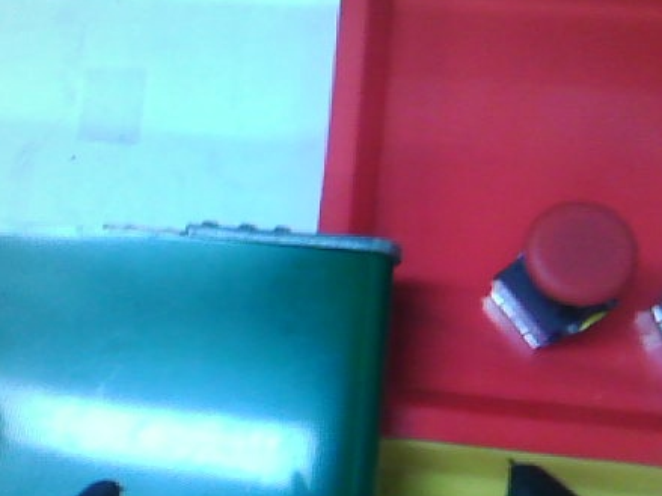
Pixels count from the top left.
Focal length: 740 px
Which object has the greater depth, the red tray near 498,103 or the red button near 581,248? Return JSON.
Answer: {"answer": "red tray"}
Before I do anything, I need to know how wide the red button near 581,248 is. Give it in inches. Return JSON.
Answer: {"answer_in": 1.5}
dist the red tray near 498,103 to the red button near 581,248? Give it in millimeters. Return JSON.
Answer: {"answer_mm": 124}
